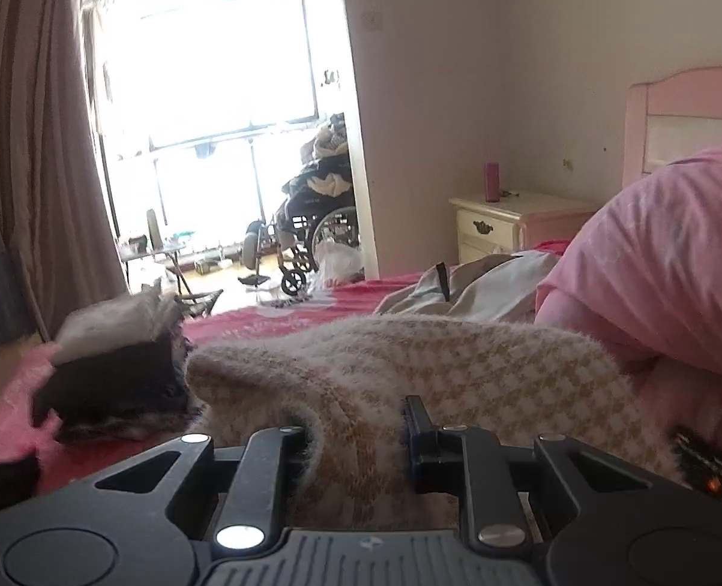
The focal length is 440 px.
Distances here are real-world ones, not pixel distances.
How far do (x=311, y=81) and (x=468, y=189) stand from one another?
1.96 metres

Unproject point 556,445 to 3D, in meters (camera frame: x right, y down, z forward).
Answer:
(0.041, 0.032, 0.084)

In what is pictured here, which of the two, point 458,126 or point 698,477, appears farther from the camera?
point 458,126

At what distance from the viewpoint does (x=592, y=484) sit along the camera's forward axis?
0.07 metres

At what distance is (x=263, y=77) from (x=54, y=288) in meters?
2.33

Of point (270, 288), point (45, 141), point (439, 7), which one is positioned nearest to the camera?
point (45, 141)

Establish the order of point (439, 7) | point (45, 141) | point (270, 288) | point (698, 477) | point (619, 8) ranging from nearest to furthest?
1. point (698, 477)
2. point (619, 8)
3. point (45, 141)
4. point (439, 7)
5. point (270, 288)

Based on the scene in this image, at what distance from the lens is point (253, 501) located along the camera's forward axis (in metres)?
0.07

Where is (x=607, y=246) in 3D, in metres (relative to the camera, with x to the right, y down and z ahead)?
(0.210, -0.041, 0.339)

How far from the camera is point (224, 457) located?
0.286 feet

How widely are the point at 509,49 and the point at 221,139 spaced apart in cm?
224.6

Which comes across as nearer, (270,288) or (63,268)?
(63,268)

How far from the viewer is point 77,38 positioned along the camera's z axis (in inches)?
54.02

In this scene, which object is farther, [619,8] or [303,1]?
[303,1]

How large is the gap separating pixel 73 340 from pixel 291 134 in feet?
9.81

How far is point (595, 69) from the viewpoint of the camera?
4.442 feet

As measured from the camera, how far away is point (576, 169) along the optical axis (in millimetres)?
1642

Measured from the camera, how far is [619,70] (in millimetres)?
1237

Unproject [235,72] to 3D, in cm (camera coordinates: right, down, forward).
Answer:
(-98.9, -172.3, 309.6)

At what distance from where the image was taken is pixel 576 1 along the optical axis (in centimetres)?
130.2

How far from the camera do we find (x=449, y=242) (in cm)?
204.6

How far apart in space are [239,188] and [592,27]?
2705 millimetres

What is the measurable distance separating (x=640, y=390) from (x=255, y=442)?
38.4 centimetres
